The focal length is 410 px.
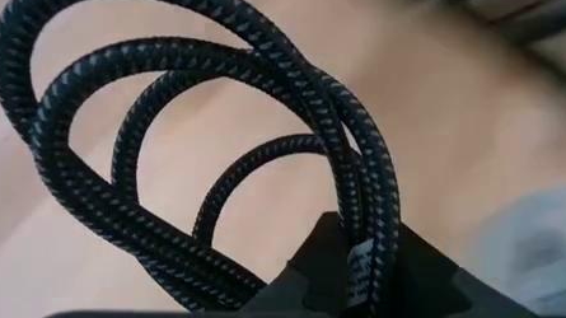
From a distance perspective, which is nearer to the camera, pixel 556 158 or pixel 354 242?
pixel 354 242

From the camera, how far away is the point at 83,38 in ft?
1.09

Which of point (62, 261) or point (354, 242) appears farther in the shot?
point (62, 261)

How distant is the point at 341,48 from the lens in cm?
40.5

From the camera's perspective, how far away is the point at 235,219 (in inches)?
12.09

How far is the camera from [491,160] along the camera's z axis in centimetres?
40.4

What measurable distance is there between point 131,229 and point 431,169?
333 mm

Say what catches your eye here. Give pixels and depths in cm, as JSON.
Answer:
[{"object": "coil", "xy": [101, 71], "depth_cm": 9.1}]

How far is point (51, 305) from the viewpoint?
254 mm

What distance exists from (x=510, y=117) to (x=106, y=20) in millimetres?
411

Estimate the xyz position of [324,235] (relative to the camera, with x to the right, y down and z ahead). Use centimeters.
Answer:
(0.9, 1.7, 9.0)

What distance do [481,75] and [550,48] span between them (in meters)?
0.10

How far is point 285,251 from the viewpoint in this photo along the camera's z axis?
305 millimetres

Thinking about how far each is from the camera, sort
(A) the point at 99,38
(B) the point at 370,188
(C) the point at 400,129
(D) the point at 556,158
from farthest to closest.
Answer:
(D) the point at 556,158 → (C) the point at 400,129 → (A) the point at 99,38 → (B) the point at 370,188

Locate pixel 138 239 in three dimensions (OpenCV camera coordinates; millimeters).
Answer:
(-32, 18, 95)

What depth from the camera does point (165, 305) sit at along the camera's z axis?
0.889 ft

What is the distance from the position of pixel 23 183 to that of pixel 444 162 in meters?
0.34

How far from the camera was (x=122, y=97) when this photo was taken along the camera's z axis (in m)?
0.32
